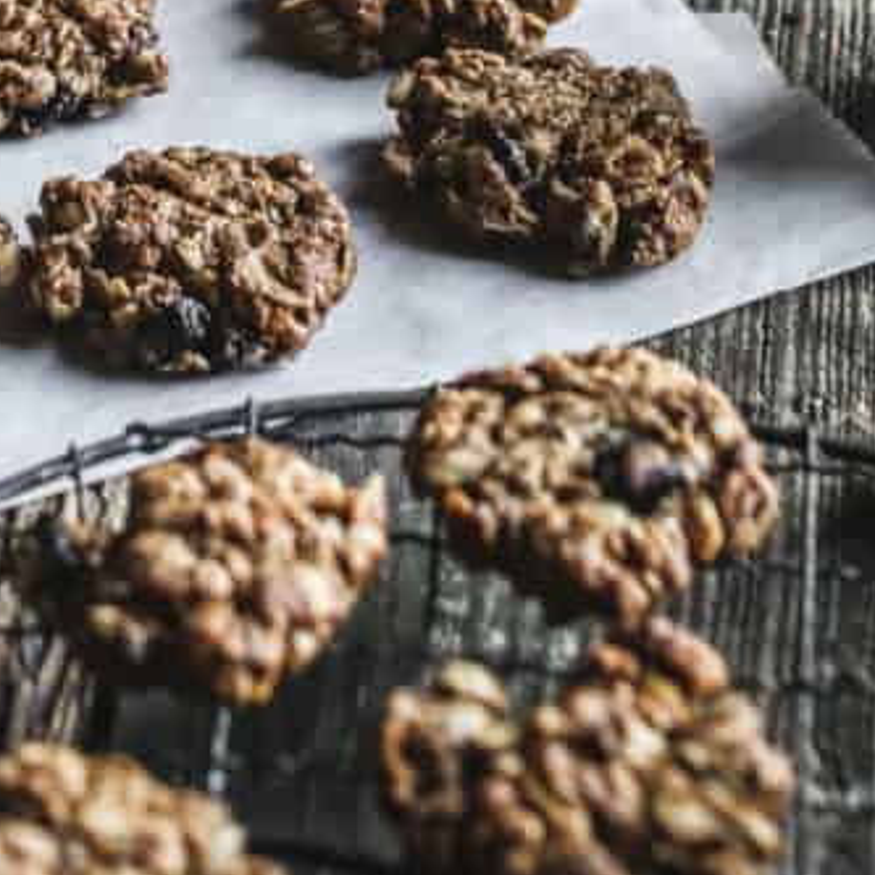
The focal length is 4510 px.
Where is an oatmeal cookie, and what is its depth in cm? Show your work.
Position in the image: (595, 797)
Opposite edges: (379, 760), (786, 818)
Size in the image = √((786 - 379)² + (818 - 760)²) = 411 px
True size ≈ 7.0 cm
Depth = focal length × true size / size in the image = 4510 × 7.0 / 411 = 76.8 cm
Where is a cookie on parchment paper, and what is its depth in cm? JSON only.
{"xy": [179, 258], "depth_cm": 90.8}
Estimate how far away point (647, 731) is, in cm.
77.9
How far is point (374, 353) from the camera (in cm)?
91.0
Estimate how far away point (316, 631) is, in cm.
80.5
